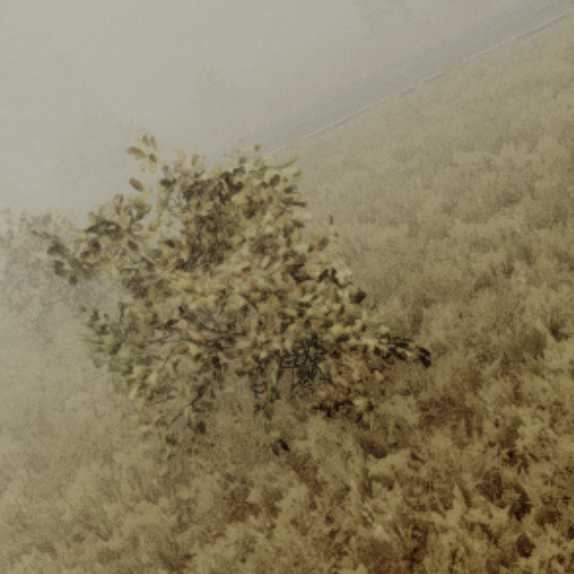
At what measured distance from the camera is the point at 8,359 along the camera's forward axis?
12467 millimetres

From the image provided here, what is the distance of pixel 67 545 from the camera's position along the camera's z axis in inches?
253

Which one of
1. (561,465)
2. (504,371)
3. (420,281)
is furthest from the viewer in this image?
(420,281)

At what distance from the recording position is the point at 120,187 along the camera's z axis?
2966cm

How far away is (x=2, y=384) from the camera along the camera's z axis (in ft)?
37.2

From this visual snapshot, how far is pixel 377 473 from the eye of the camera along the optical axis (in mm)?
4866

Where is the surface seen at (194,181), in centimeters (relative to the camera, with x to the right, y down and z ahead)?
(-69, -81, 493)

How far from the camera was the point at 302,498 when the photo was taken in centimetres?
467

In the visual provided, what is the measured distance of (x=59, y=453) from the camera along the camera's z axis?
722 centimetres

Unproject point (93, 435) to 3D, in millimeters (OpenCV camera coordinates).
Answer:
(-2301, 1800, 7655)

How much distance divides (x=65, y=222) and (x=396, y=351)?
911 centimetres

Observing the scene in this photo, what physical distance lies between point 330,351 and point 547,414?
5.70ft

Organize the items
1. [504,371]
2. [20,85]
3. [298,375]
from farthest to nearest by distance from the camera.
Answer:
[20,85] → [298,375] → [504,371]

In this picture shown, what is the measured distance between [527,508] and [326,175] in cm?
1043

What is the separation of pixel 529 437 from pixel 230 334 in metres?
2.58

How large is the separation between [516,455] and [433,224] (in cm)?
477

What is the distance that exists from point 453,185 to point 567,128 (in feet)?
6.10

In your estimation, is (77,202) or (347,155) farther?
(77,202)

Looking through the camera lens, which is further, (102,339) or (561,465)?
(102,339)

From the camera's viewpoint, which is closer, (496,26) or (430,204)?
(430,204)
